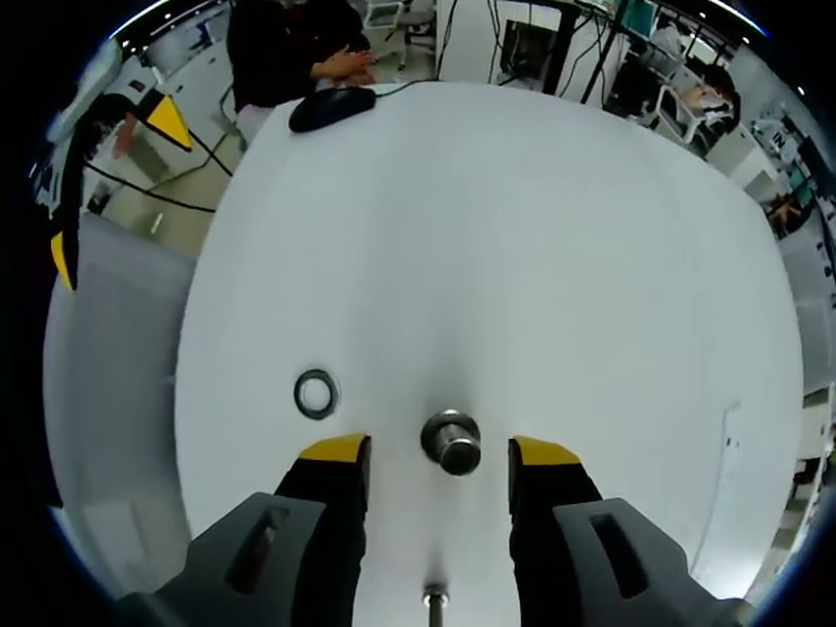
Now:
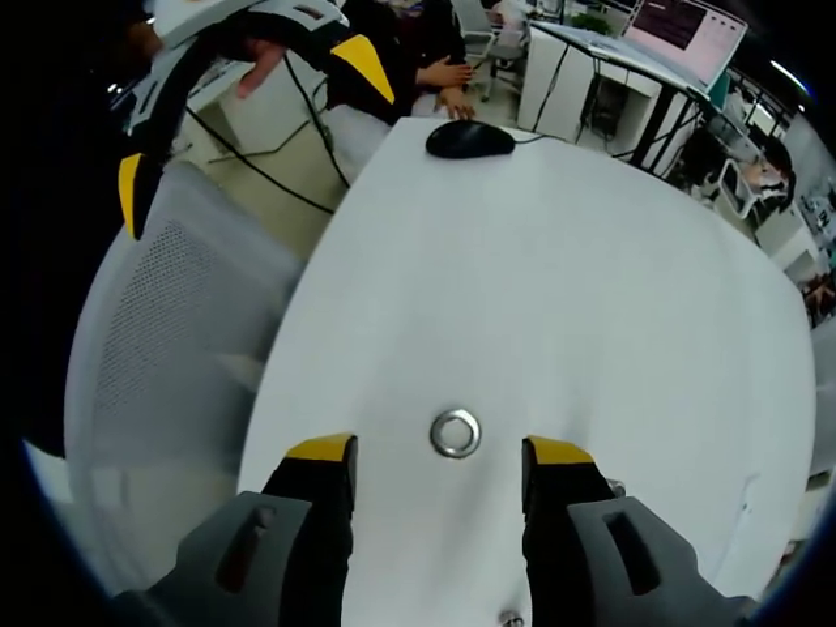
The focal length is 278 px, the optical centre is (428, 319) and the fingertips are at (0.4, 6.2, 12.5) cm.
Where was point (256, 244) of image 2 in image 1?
[159, 264]
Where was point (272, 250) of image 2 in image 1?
[171, 264]
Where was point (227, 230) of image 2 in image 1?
[131, 259]
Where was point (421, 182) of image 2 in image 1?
[289, 161]
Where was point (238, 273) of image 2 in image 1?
[145, 293]
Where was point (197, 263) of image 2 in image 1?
[117, 294]
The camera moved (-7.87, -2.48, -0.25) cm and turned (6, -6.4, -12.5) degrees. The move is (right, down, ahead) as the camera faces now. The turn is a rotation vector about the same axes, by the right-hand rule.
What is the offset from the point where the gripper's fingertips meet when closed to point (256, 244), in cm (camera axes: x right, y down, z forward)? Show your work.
Same point in image 1: (159, 264)
Lens distortion: too large to triangulate
Depth ~ 20.4 cm
Right of the camera ~ -15.1 cm
Down from the camera ~ -6.6 cm
Offset = (right, down, depth) - fingertips = (-15.1, -6.6, 20.4) - (0.4, 6.2, 12.5) = (-15.5, -12.8, 7.9) cm
Is that point where the fingertips would close? no
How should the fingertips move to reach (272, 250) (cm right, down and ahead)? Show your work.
Same point in image 1: (171, 264)
Lens distortion: too large to triangulate
Depth ~ 21.8 cm
Right of the camera ~ -14.1 cm
Down from the camera ~ -6.3 cm
Offset = (right, down, depth) - fingertips = (-14.1, -6.3, 21.8) - (0.4, 6.2, 12.5) = (-14.5, -12.5, 9.3) cm
Is that point where the fingertips would close? no
